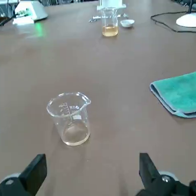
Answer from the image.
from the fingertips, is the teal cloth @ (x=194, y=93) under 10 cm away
No
